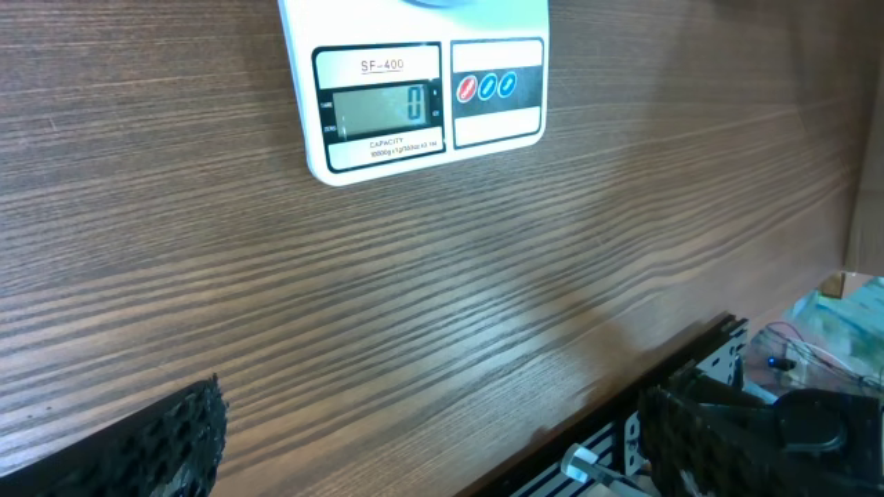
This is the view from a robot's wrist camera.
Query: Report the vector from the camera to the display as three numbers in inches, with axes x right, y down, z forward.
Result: (-1.2, -2.6, 8.4)
